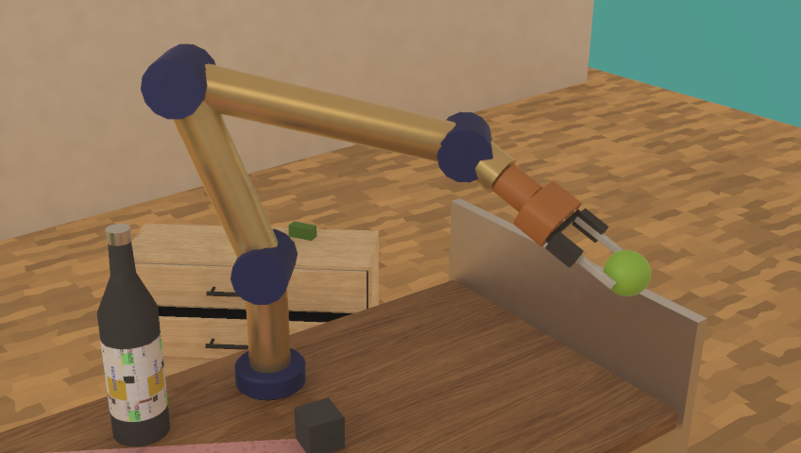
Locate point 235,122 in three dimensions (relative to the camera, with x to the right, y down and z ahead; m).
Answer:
(-0.734, -0.464, 4.347)

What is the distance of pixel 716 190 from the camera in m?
4.346

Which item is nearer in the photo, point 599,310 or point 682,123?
point 599,310

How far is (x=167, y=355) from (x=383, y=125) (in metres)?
1.229

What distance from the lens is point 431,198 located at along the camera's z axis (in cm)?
422.5

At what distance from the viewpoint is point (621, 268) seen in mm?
1306

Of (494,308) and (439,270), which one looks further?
(439,270)

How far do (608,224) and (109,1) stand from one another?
2168 mm

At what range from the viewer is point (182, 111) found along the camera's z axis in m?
1.238

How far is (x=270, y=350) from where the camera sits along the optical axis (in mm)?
1388

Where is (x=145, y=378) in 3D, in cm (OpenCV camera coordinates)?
(-32.9, 19.7, 126.4)

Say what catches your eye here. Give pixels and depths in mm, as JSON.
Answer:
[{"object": "bottle", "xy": [131, 349], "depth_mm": 1240}]

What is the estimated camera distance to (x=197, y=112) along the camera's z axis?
1.253 m

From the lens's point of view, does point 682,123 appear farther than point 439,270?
Yes

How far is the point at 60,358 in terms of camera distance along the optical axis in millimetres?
3007

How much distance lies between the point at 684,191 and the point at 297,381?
3267 millimetres

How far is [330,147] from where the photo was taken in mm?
4764

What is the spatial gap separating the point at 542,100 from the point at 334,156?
4.903 feet
